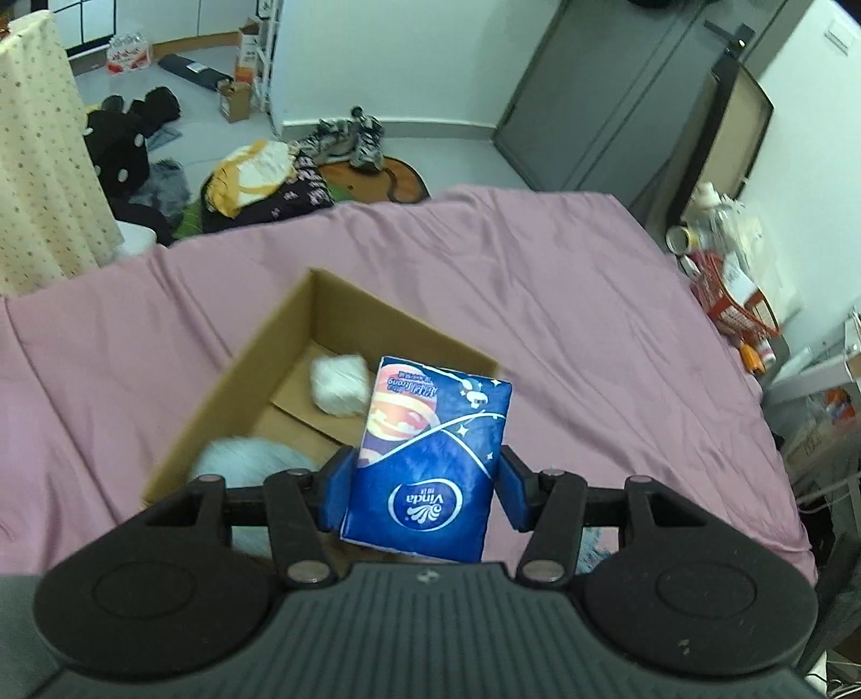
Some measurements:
To be centred horizontally in the shot, must the grey fluffy ball move to the right or to the left? -> Right
Can you confirm whether the blue Vinda tissue pack is narrower than 110 mm? (yes/no) -> Yes
In comparison with the grey fluffy ball, is the blue Vinda tissue pack positioned left or right in the photo? -> Right
